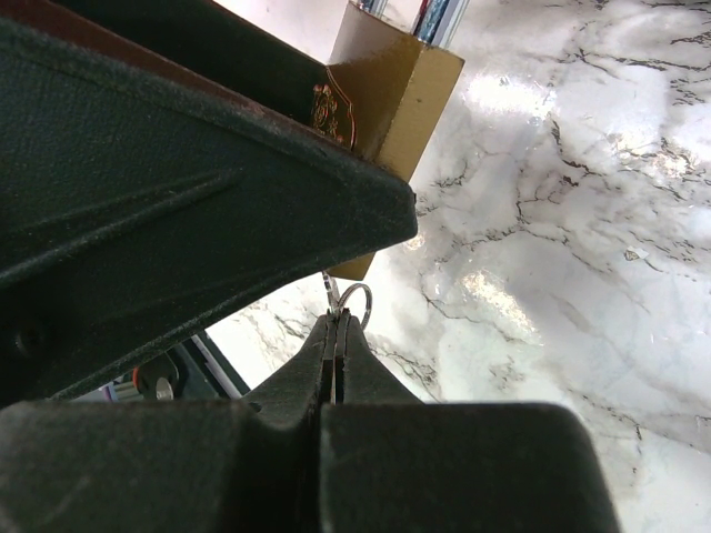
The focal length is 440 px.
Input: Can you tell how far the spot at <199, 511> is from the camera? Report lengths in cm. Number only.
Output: 3.0
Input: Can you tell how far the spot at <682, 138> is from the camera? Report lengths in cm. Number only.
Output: 15.3
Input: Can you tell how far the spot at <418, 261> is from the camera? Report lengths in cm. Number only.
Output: 22.5
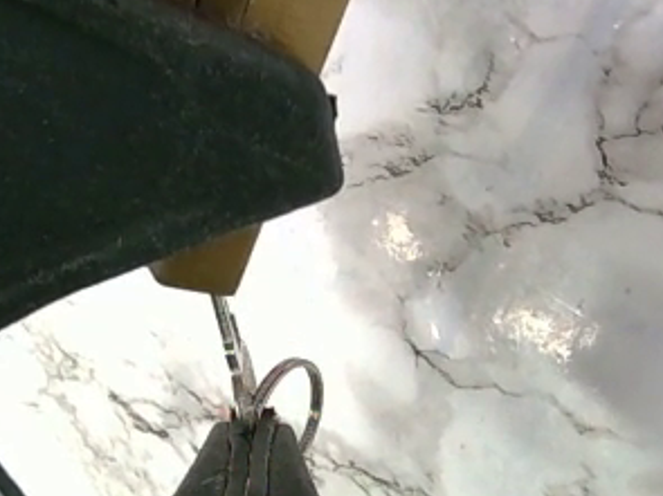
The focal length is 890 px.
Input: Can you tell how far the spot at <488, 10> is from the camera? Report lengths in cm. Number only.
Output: 20.3
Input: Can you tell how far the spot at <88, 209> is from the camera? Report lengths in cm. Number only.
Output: 7.6
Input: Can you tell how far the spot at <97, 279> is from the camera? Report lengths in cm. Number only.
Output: 7.9
